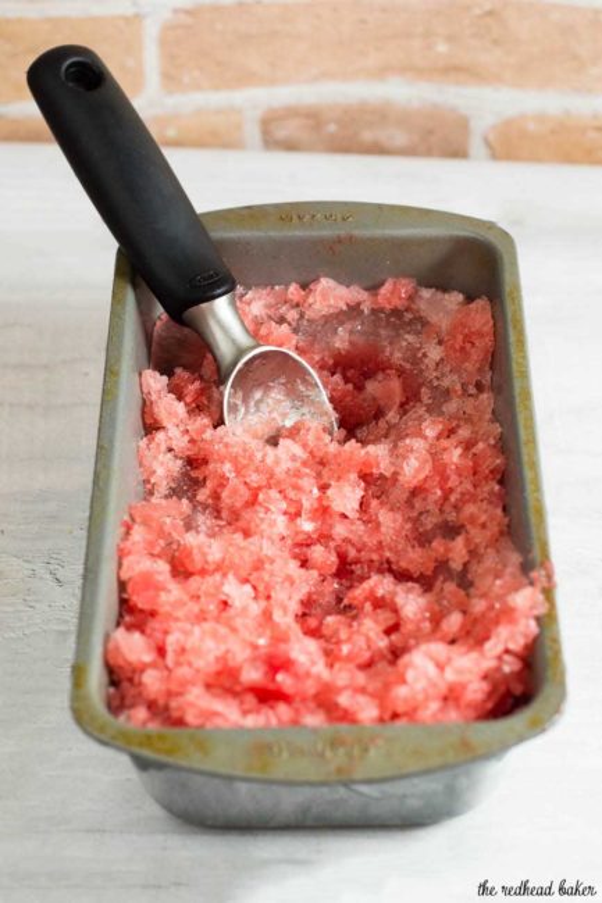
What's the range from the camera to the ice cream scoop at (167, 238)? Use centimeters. 67cm
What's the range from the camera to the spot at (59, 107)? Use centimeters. 67cm
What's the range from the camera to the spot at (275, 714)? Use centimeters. 59cm
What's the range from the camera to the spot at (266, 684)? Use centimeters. 60cm
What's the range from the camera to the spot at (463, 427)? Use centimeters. 67cm
